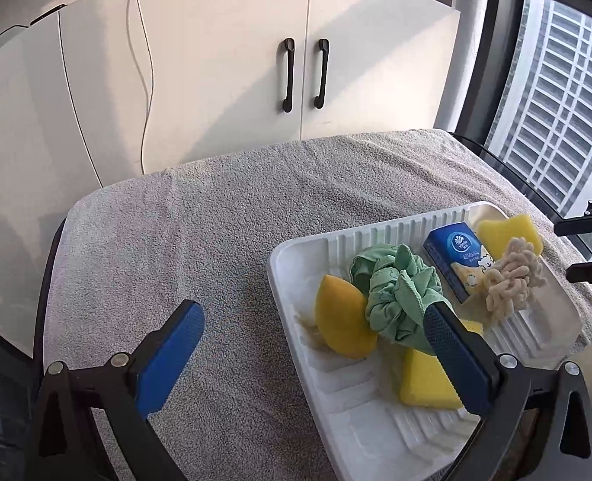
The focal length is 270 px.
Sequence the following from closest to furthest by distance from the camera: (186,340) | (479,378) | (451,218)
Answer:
(479,378) < (186,340) < (451,218)

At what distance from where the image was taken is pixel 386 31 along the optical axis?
0.359m

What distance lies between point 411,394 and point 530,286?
0.487 ft

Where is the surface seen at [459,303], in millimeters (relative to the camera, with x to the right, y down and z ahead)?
(144, 59, 202)

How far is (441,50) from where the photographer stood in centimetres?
41.6

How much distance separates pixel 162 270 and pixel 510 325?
0.329 metres

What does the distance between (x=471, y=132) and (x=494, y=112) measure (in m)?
0.101

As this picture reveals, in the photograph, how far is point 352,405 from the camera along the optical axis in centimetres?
15.2

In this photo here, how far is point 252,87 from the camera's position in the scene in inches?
14.51

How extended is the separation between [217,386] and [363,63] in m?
0.517

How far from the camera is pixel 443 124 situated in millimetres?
585

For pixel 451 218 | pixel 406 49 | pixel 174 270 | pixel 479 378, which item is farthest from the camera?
pixel 406 49

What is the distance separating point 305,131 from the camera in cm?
46.9

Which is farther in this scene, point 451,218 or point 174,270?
point 451,218

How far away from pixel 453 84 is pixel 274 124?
0.470 meters

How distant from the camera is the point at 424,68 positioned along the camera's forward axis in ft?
1.451

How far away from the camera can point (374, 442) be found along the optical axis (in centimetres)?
13.2

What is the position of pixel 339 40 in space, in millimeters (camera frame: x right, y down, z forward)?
(69, -335, 353)

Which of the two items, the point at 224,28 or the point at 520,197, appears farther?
the point at 520,197

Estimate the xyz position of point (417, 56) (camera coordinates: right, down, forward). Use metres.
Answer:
(0.248, -0.381, 0.417)

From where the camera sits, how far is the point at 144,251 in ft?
0.774

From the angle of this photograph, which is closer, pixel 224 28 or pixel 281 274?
pixel 281 274

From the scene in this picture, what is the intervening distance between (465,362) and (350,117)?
0.503 meters
